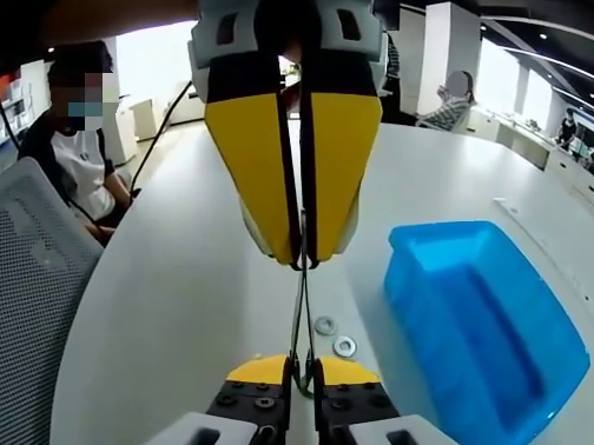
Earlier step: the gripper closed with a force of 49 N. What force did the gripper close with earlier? 49 N
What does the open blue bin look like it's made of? Plastic
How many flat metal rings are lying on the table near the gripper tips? Two
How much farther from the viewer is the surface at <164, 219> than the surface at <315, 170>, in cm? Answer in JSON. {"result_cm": 20.9}
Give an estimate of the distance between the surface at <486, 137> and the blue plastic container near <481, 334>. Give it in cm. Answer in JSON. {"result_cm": 325.7}
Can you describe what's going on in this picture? A gripper with yellow and black fingers is working over a pale table in a bright office, with a second pair of gripper tips at the bottom of the view. A blue bin and some small metal rings are on the table. A few people are sitting in the background.
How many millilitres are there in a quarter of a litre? There are 250 millilitres in a quarter of a litre.
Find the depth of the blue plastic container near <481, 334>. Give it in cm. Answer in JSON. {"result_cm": 14.0}
